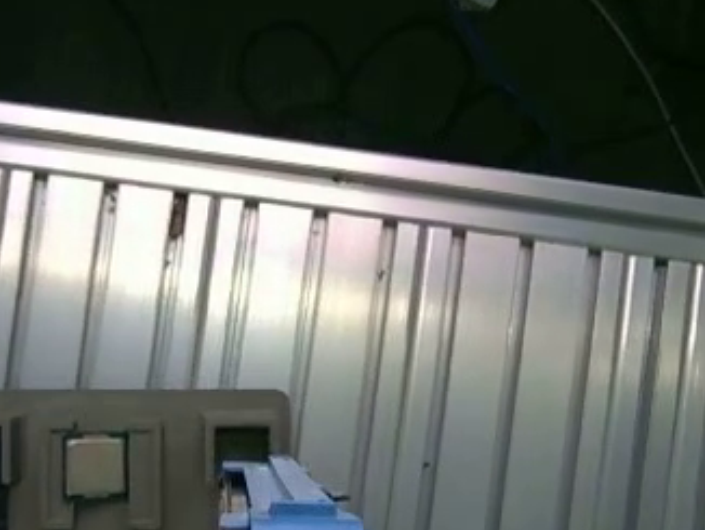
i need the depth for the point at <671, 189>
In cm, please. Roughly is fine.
146 cm.

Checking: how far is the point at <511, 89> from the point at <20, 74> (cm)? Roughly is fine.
77 cm.

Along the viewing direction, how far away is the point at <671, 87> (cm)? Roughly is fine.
148 cm.

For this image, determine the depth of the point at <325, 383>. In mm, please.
484 mm.

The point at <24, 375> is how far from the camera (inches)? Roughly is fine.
18 in.

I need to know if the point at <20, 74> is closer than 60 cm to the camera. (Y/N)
N.

